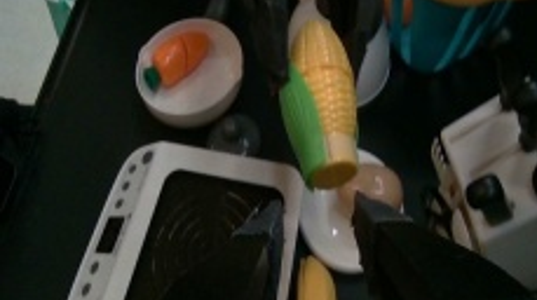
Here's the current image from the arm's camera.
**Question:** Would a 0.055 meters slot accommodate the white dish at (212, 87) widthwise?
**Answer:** No

